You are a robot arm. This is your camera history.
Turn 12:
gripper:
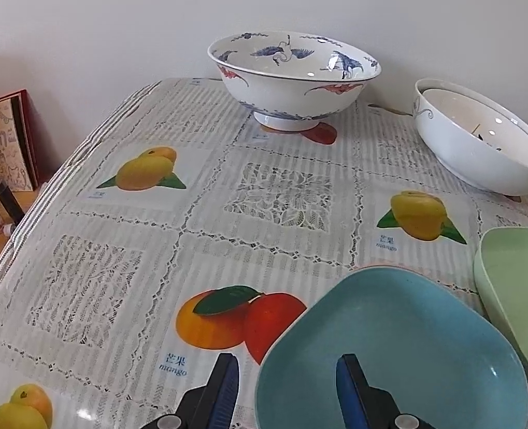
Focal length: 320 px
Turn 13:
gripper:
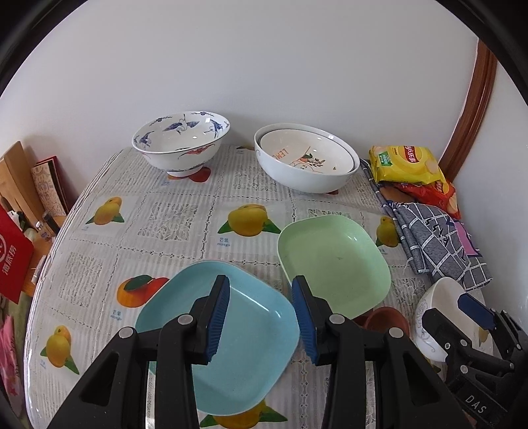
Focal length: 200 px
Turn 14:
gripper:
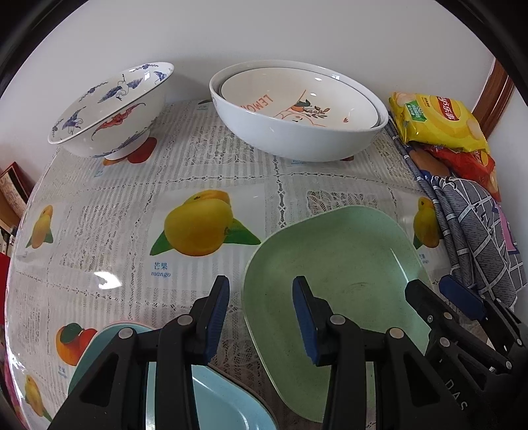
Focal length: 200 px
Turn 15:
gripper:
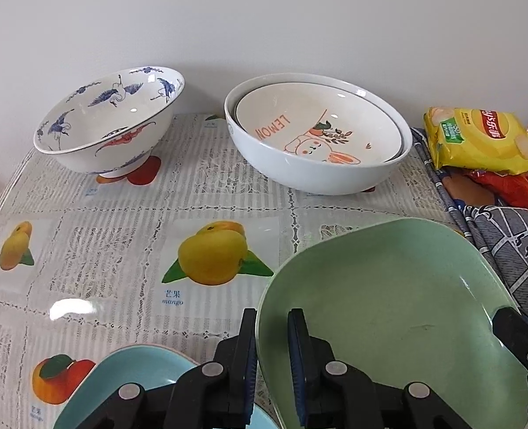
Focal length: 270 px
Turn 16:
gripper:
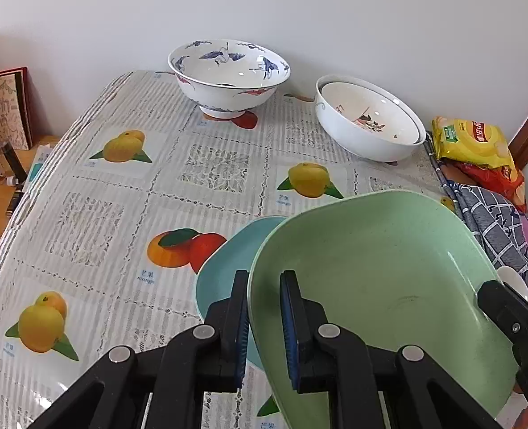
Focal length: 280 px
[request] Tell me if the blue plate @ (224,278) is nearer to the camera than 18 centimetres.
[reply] No.
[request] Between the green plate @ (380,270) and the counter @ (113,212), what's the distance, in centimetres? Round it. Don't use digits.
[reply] Twenty-six centimetres.
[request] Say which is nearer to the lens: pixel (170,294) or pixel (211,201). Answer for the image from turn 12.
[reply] Pixel (170,294).
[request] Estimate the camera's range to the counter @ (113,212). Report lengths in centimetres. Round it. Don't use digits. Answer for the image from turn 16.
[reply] Twenty-six centimetres.
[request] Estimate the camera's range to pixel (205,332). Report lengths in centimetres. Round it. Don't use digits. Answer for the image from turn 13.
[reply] Seven centimetres.
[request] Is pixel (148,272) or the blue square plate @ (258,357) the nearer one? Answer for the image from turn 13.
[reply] The blue square plate @ (258,357).
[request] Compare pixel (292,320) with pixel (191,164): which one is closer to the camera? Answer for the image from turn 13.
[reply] Pixel (292,320).
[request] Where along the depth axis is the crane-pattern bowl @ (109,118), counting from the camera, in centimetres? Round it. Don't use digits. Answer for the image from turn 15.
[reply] Thirty-one centimetres.
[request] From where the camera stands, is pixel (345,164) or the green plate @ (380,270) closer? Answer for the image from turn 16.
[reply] The green plate @ (380,270).
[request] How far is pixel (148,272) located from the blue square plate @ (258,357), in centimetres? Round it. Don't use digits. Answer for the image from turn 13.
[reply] Seventeen centimetres.
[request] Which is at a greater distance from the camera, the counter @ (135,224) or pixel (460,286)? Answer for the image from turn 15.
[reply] The counter @ (135,224).
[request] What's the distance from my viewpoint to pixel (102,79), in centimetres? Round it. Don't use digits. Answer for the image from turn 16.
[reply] Forty-six centimetres.
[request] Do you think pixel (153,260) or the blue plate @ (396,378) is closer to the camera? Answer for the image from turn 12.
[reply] The blue plate @ (396,378).
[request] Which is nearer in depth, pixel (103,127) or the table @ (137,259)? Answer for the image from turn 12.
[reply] The table @ (137,259).
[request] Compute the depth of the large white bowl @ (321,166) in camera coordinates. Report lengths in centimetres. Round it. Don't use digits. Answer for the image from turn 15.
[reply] Twenty centimetres.
